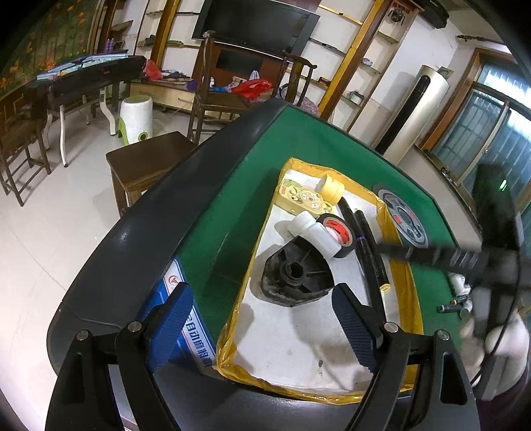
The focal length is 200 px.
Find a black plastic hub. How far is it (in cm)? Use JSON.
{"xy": [296, 274], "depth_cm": 17.1}
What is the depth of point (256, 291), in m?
0.173
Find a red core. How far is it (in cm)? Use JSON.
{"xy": [339, 229], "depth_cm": 24.7}
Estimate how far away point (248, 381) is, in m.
0.091
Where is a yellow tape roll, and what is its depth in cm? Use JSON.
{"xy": [330, 187], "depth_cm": 27.9}
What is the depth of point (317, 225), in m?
0.215
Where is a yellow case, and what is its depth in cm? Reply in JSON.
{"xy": [300, 197], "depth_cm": 26.0}
